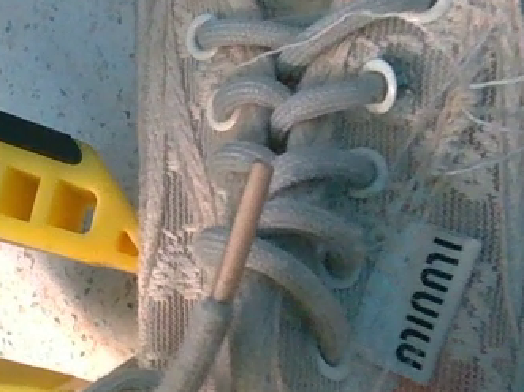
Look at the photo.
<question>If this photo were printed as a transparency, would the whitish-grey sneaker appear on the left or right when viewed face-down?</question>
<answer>left</answer>
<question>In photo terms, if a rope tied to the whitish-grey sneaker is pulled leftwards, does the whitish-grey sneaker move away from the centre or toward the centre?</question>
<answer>toward the centre</answer>
